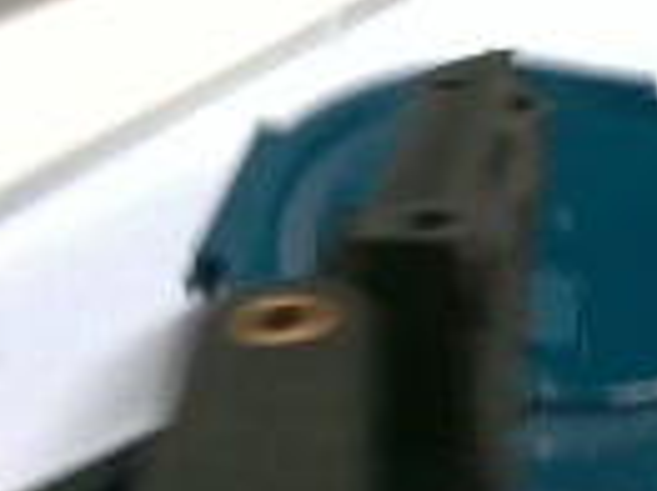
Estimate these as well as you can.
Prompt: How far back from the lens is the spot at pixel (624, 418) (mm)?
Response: I'd estimate 201 millimetres.

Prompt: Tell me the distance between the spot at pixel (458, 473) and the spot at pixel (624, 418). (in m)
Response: My estimate is 0.126 metres.

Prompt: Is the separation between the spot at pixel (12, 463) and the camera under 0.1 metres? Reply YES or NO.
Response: NO

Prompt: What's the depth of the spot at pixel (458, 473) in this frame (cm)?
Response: Depth: 8.4 centimetres.

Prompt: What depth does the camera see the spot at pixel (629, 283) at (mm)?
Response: About 228 millimetres.

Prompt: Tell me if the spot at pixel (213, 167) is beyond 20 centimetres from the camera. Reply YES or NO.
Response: YES

